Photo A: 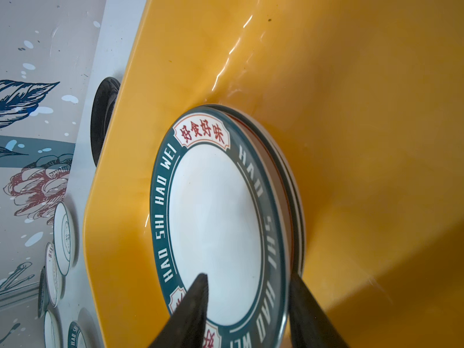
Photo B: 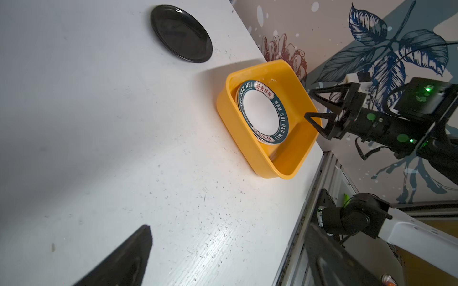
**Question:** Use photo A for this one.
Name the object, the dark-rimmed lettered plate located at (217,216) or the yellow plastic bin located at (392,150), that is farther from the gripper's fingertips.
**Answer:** The yellow plastic bin.

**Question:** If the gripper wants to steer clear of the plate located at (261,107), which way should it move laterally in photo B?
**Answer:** Left.

